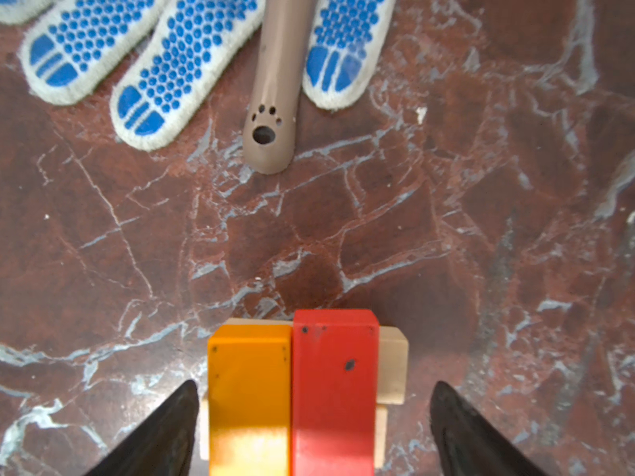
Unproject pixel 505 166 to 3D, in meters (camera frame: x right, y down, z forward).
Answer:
(0.081, -0.029, 0.118)

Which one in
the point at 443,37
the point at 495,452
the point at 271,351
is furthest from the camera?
the point at 443,37

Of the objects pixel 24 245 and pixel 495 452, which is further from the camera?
pixel 24 245

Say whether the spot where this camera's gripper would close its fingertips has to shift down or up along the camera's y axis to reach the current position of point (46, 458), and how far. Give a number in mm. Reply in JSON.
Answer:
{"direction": "down", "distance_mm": 45}

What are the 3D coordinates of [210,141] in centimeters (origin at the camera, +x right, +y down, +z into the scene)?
(-4.6, -3.9, 11.4)

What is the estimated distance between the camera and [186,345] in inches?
4.69

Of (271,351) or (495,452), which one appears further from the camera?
(271,351)

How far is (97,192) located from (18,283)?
53 millimetres

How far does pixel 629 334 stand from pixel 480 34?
0.141 meters

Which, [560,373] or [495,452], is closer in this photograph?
[495,452]

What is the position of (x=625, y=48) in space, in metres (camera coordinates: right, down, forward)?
(0.129, -0.075, 0.116)

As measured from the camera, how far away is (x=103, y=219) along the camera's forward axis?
115 mm

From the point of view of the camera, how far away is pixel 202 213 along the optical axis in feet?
0.380

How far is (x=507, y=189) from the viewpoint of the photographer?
11.9cm

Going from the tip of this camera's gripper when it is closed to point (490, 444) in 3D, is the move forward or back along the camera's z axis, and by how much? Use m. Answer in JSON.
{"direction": "back", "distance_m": 0.028}

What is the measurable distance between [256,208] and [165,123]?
0.048 metres

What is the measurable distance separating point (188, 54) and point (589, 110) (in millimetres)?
168

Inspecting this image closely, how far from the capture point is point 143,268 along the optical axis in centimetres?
11.7

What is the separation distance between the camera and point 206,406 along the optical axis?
3.66 inches

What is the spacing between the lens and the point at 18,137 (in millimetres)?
112

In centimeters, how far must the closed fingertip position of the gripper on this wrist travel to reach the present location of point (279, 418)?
1.2

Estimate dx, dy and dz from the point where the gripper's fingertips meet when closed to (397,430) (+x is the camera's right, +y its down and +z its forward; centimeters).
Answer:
(4.0, 3.2, 3.0)

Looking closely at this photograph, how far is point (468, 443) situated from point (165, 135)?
0.465 feet

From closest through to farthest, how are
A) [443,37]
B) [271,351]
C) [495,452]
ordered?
[495,452] → [271,351] → [443,37]

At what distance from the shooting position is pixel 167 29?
0.104m

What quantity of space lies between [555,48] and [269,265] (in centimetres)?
14.8

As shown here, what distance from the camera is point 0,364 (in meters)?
0.118
